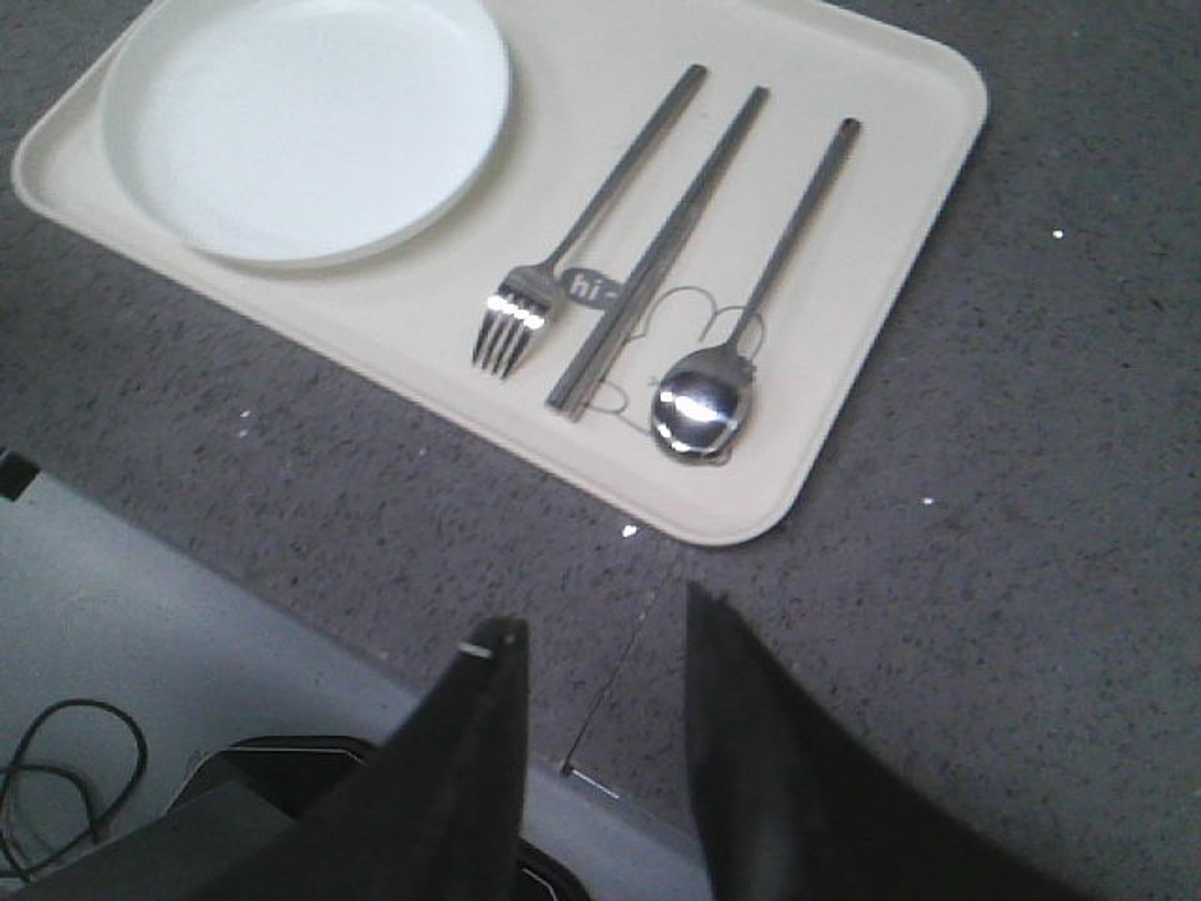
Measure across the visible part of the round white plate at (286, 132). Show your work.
Actual size ≈ 17.8 cm
Edges: (102, 132), (498, 132)
Apparent size = 498 − 102 = 396 px
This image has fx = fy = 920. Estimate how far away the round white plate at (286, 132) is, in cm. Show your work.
Depth = focal length × actual size ÷ apparent size = 920 × 17.8 ÷ 396 = 41.4 cm
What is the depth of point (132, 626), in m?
1.225
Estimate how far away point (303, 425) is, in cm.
37.7
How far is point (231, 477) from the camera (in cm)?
37.0
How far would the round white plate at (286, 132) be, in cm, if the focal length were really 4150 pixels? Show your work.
Depth = focal length × actual size ÷ apparent size = 4150 × 17.8 ÷ 396 = 186.5 cm
